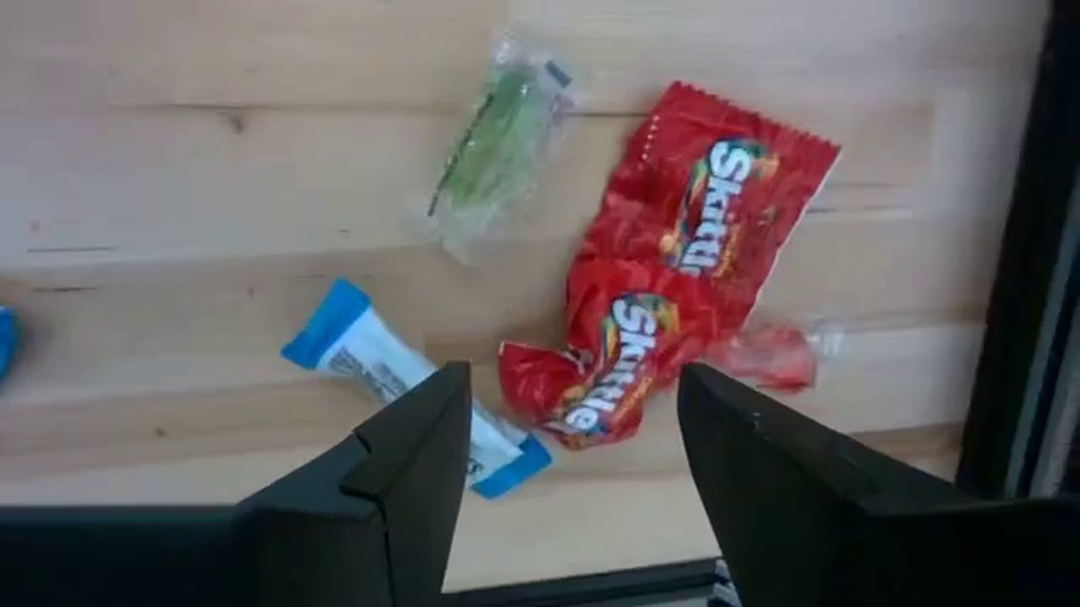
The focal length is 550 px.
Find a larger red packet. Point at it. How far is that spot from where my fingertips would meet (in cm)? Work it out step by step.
Where the fingertips would meet: at (590, 394), depth ≈ 10.9 cm
Larger red packet: at (718, 176), depth ≈ 17.3 cm
Forward = object depth − fingertip depth = 17.3 − 10.9 = 6.4 cm
Right of the fingertips ≈ 4.6 cm
Down from the fingertips ≈ -5.8 cm
Total distance = √(forward² + right² + down²) = √(6.4² + 4.6² + (-5.8)²) = 9.8 cm
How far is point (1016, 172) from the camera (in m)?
0.192
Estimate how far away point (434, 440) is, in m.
0.079
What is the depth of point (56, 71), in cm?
15.3
